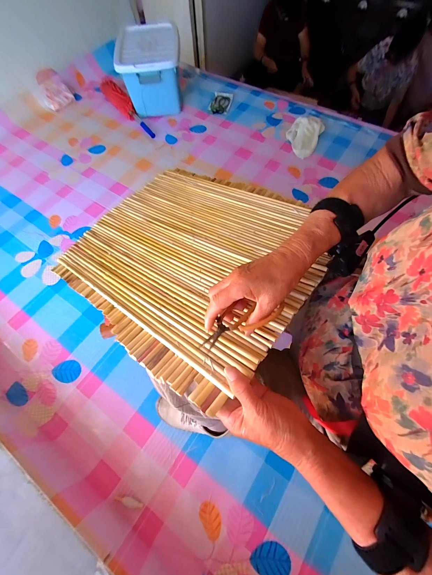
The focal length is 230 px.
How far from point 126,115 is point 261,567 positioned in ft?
5.663

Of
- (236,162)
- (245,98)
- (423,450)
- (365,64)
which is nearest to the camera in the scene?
(423,450)

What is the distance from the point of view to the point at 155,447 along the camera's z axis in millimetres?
637

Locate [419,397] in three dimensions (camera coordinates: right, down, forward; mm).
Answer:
(164, 88, 186)

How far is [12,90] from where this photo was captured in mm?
1433

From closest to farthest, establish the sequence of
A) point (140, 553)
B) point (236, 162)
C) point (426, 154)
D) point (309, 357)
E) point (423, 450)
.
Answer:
1. point (423, 450)
2. point (426, 154)
3. point (309, 357)
4. point (140, 553)
5. point (236, 162)

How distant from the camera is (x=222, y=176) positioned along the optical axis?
42.16 inches

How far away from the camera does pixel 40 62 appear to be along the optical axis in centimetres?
136.4

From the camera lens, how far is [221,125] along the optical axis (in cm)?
110.2

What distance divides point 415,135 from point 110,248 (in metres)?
0.505

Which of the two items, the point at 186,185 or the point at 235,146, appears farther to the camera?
the point at 235,146

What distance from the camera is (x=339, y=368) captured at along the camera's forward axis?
28.9 centimetres

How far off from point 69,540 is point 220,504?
0.327 metres

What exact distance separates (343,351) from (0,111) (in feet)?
5.791

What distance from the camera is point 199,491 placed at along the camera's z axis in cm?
59.4

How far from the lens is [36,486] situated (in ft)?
1.568

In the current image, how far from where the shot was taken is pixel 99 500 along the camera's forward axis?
561 mm

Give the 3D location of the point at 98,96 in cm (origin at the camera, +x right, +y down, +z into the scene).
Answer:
(-63.7, -104.1, 125.4)

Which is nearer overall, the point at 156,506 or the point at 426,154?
the point at 426,154

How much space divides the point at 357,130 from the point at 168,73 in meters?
0.865

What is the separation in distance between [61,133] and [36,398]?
1.209 meters

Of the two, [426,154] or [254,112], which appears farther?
[254,112]

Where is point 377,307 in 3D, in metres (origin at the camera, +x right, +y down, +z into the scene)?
(0.159, 0.020, 0.227)
